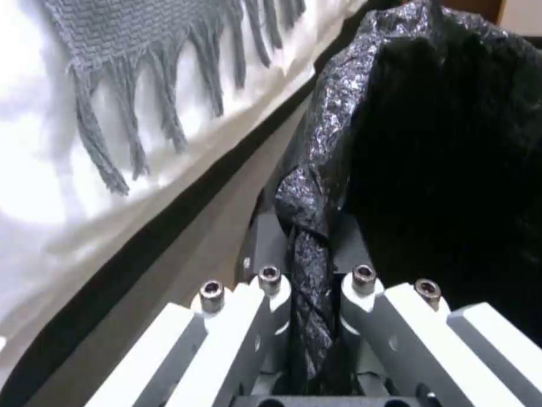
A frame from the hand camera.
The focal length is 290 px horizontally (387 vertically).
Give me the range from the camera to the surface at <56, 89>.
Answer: approx. 26.2 cm
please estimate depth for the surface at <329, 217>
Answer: approx. 11.2 cm
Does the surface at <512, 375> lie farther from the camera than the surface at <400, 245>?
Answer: no
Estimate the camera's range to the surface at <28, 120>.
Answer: approx. 24.9 cm
